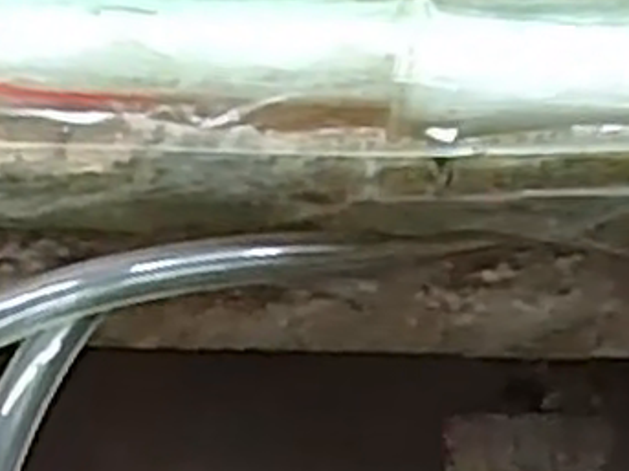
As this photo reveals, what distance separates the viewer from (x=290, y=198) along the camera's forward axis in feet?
0.74

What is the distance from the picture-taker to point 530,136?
0.22 meters

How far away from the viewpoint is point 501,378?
0.29m

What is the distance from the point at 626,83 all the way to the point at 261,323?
119 mm

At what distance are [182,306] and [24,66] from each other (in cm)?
9.8

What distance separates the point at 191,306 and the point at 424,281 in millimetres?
54

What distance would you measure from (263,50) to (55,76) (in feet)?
0.12

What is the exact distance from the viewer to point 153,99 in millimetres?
221

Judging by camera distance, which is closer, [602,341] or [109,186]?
[109,186]

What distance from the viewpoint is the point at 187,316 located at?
12.08 inches

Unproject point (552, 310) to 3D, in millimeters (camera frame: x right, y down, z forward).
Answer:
(55, 17, 310)

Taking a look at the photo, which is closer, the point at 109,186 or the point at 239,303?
the point at 109,186

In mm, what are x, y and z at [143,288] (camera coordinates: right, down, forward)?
(-29, 9, 226)

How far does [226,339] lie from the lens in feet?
1.01

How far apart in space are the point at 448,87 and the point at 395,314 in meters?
0.10

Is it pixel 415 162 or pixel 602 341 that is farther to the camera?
pixel 602 341

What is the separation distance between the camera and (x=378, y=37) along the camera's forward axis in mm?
217

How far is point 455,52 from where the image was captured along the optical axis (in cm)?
21.8

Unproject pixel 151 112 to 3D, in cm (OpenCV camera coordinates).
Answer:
(-2.7, -2.0, 22.1)

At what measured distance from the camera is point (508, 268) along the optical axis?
31.3cm
